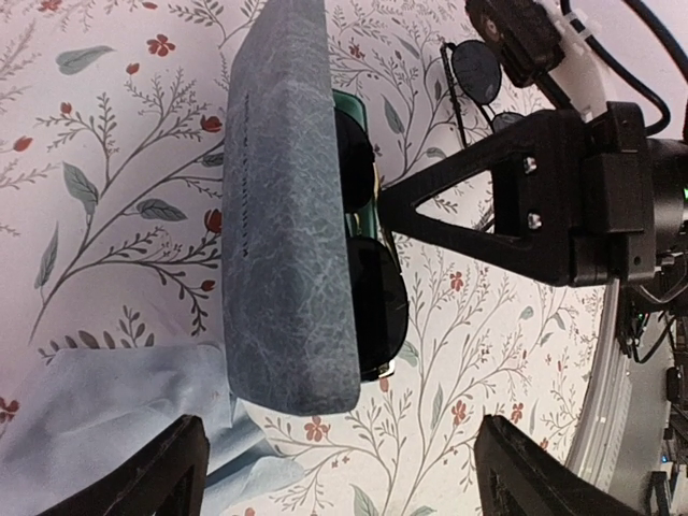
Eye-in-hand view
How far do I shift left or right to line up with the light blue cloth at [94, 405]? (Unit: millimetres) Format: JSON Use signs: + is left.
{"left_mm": 99}
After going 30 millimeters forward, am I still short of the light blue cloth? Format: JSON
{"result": false}
